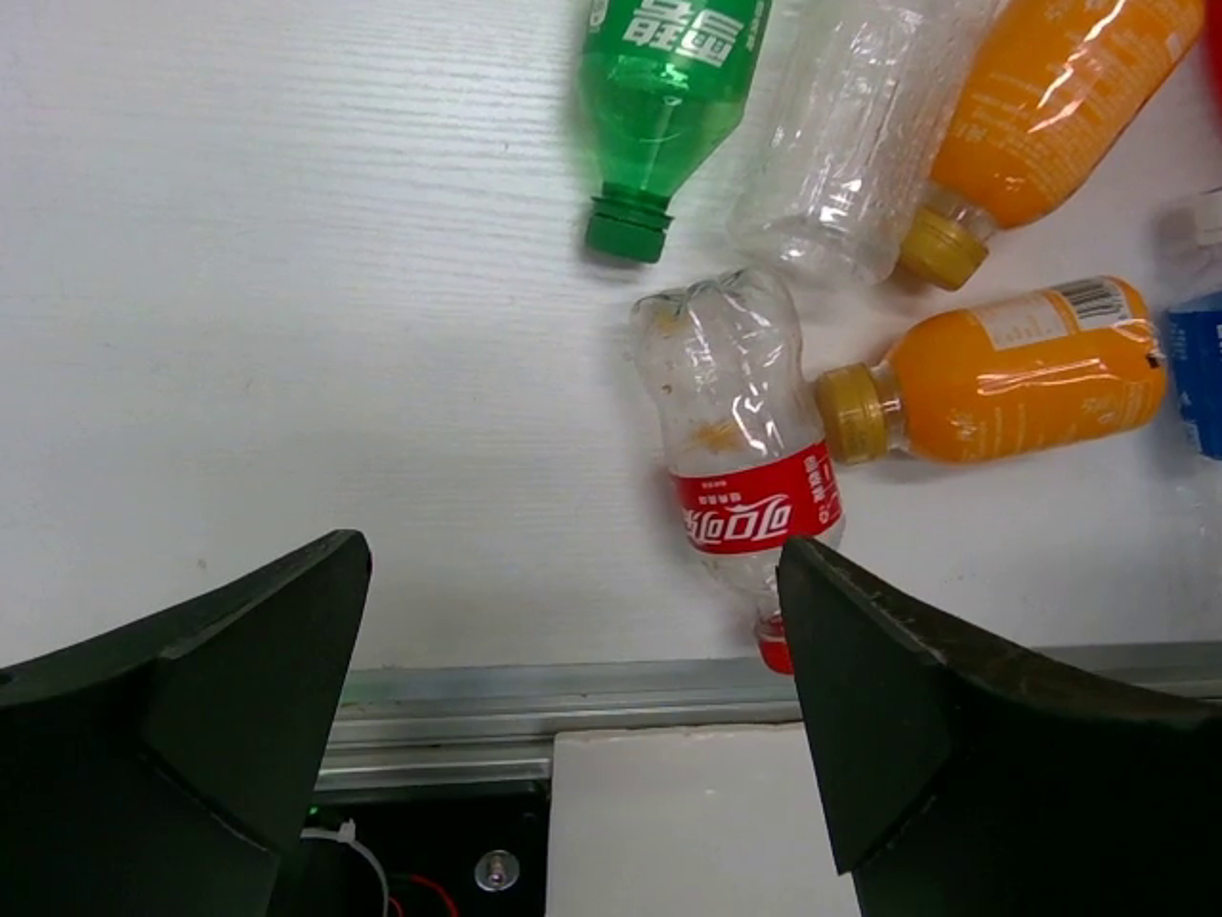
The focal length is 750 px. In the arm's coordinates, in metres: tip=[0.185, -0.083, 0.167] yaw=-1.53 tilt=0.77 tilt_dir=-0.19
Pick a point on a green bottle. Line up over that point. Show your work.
Green bottle: pixel (669, 65)
Where the gripper would land: (501, 453)
Error right in the picture: about 0.050 m
Error up in the picture: about 0.131 m
Picture right, in the arm's axes = (cos(yaw), sin(yaw)) = (cos(-1.53), sin(-1.53)) = (0.041, -0.999)
Picture up, in the arm's axes = (-sin(yaw), cos(yaw)) = (0.999, 0.041)
Move = error right * picture right + error up * picture up = 0.050 * (0.041, -0.999) + 0.131 * (0.999, 0.041) = (0.133, -0.045) m
Goal = tip + move = (0.185, -0.083) + (0.133, -0.045) = (0.318, -0.128) m
Distance to move = sqrt(0.133^2 + (-0.045)^2) = 0.140 m
Lined up before moving (within 0.02 m)? 0.140 >= 0.02, so no
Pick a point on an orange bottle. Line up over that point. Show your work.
Orange bottle: pixel (1051, 367)
Where the gripper would land: (501, 453)
Error right in the picture: about 0.192 m
Error up in the picture: about 0.035 m
Picture right, in the arm's axes = (cos(yaw), sin(yaw)) = (cos(-1.53), sin(-1.53)) = (0.041, -0.999)
Picture up, in the arm's axes = (-sin(yaw), cos(yaw)) = (0.999, 0.041)
Move = error right * picture right + error up * picture up = 0.192 * (0.041, -0.999) + 0.035 * (0.999, 0.041) = (0.043, -0.190) m
Goal = tip + move = (0.185, -0.083) + (0.043, -0.190) = (0.228, -0.273) m
Distance to move = sqrt(0.043^2 + (-0.190)^2) = 0.195 m
Lined up before moving (within 0.02 m)? 0.195 >= 0.02, so no
